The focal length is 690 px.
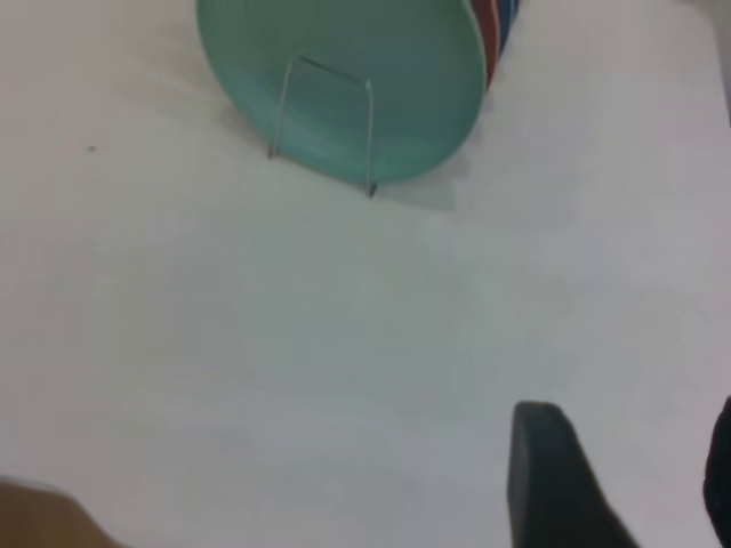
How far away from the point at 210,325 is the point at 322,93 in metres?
0.199

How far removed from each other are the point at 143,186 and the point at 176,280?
0.085 m

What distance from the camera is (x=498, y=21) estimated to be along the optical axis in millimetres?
446

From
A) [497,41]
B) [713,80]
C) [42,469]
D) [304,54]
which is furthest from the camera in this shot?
[713,80]

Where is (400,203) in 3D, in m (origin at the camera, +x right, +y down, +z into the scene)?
(0.031, -0.059, 0.535)

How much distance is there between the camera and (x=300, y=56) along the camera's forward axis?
1.696 ft

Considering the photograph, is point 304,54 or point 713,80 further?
point 713,80

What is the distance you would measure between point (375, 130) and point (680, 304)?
0.260m

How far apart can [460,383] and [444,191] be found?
16.1 centimetres

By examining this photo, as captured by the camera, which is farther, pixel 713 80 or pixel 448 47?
pixel 713 80

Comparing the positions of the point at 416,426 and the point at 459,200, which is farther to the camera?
the point at 459,200

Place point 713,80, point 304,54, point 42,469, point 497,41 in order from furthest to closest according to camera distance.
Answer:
point 713,80 → point 304,54 → point 497,41 → point 42,469

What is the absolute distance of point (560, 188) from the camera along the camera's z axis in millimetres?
560

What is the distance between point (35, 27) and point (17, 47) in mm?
26

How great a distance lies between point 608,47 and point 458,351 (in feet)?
1.180

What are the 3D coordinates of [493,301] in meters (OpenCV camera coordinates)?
(0.096, 0.016, 0.499)

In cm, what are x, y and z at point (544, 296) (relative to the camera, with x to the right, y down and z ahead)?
(13.4, 1.2, 50.6)

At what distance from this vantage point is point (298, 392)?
0.447 m

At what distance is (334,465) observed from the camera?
0.426 meters

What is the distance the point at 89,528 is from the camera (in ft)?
1.287

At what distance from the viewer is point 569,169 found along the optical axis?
57.1cm

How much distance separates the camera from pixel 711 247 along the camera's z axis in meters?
0.546

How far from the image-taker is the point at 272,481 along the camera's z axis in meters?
0.417
